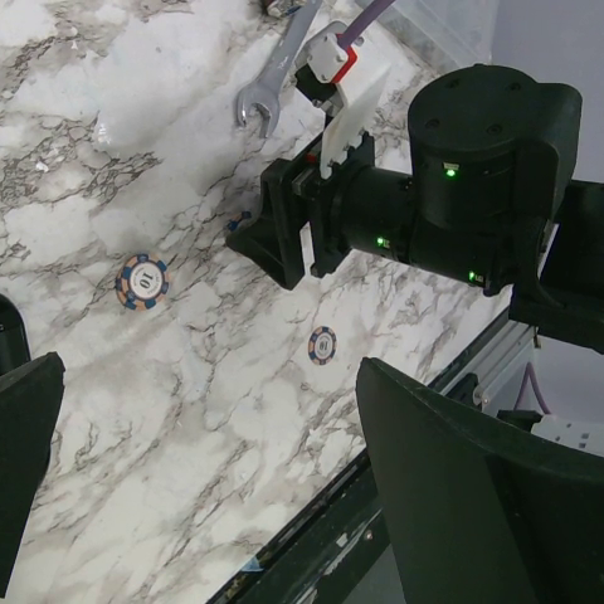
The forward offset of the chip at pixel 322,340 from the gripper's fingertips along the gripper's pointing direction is 8.7 inches.
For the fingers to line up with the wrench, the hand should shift 1.3 inches right.
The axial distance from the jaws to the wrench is 13.1 inches.
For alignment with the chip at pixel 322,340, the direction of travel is right.
